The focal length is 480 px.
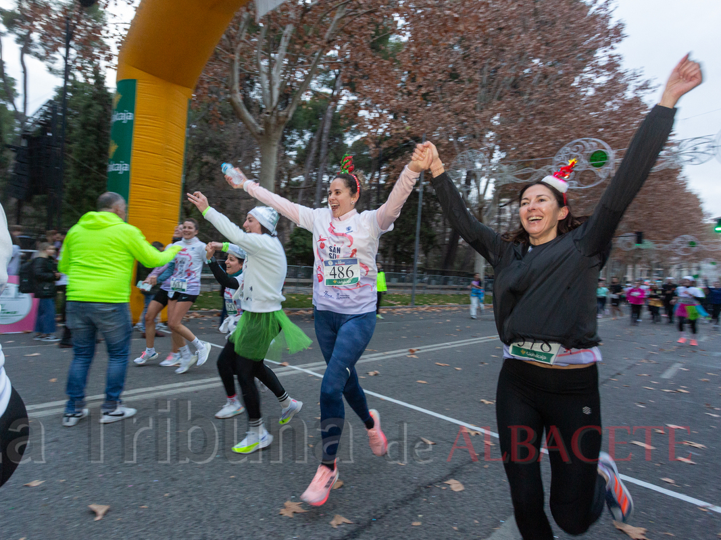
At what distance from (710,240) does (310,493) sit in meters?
82.0

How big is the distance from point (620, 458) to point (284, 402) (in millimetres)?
3007

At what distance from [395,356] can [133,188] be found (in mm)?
5958

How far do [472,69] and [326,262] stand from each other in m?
22.5

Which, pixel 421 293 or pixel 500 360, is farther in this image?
pixel 421 293

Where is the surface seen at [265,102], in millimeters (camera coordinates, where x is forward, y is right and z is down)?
(13732, -2715, -4785)

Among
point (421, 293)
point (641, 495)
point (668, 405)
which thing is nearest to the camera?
point (641, 495)

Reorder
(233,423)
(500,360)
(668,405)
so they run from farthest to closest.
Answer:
(500,360) → (668,405) → (233,423)

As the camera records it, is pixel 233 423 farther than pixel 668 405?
No

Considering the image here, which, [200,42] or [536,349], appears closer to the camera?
[536,349]

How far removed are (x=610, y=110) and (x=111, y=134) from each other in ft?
77.0

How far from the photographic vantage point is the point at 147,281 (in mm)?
5774

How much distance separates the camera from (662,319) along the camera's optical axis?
25325mm

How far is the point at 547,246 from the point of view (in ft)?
7.91

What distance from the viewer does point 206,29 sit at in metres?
9.06

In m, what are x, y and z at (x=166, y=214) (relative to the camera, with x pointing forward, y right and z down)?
(9.66, -3.93, -1.13)

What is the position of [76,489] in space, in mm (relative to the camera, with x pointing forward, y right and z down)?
(3055, -1830, 1418)

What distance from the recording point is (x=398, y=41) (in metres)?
25.1

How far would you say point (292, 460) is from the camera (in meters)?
3.72

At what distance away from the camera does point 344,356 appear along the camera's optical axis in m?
3.25

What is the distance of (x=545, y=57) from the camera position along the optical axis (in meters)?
22.6

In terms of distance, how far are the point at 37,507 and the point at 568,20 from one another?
2613 centimetres

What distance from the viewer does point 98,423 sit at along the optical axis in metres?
4.21
